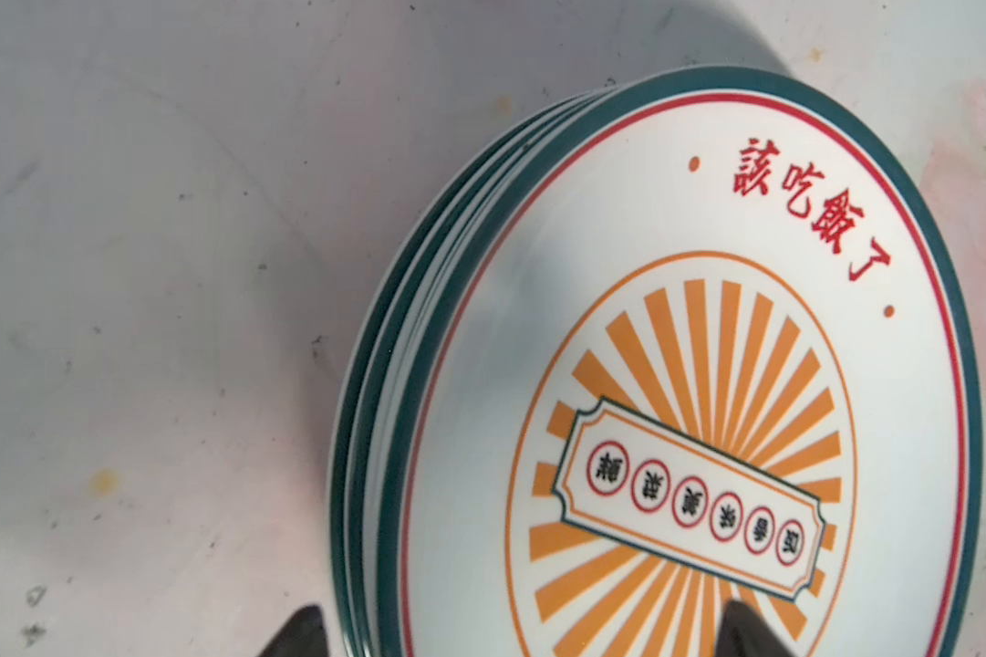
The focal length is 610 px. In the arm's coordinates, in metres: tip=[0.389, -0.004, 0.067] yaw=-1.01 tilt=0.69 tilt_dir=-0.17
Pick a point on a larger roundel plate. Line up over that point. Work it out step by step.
Larger roundel plate: at (690, 421)
Going straight down, the gripper lands at: (455, 578)
Offset right in the picture ≈ 0.062 m
Offset up in the picture ≈ 0.020 m
Picture right, in the arm's axes = (cos(yaw), sin(yaw)) = (cos(-1.01), sin(-1.01)) = (0.532, -0.847)
Picture up, in the arm's axes = (-sin(yaw), cos(yaw)) = (0.847, 0.532)
Move = offset right × picture right + offset up × picture up = 0.062 × (0.532, -0.847) + 0.020 × (0.847, 0.532) = (0.050, -0.042) m
New position = tip + move = (0.389, -0.004) + (0.050, -0.042) = (0.439, -0.046) m
Distance to move = √(0.050² + (-0.042)²) = 0.065 m
Lined up before moving (within 0.02 m)? 0.065 ≥ 0.02, so no
